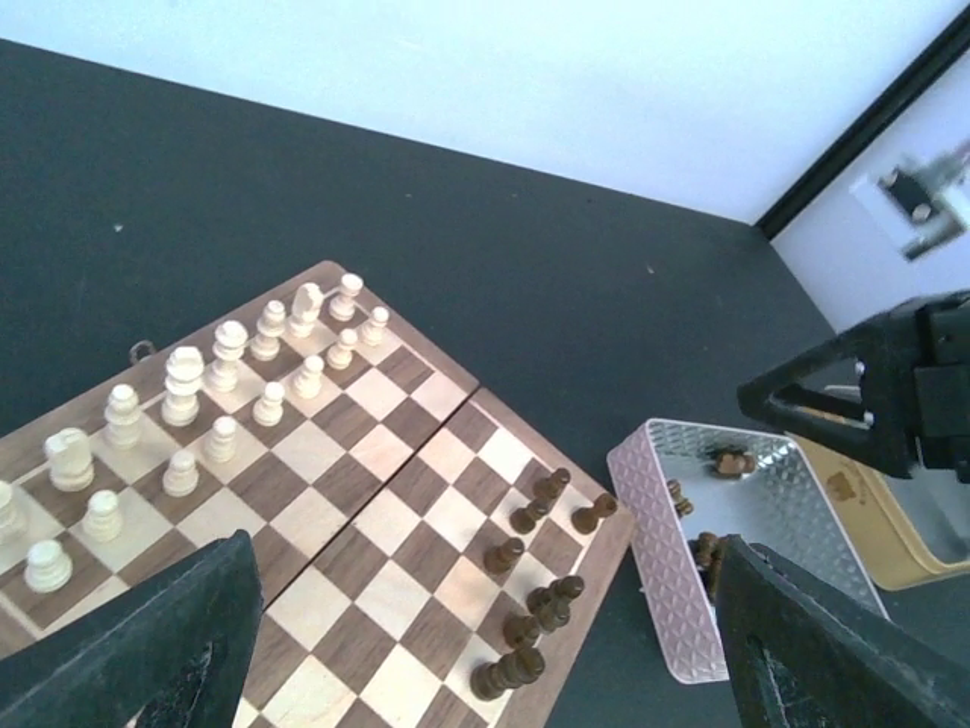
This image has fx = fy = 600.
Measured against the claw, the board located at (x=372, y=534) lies left.
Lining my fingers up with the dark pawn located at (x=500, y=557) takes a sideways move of 0.2 in to the right.
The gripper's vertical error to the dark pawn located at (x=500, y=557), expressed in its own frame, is 6.7 in down.
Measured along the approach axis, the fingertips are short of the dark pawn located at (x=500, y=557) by 7.2 in.
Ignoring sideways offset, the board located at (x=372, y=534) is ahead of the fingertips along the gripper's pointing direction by 7.0 in.
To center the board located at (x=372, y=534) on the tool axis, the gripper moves 2.6 in to the left and 5.8 in down.
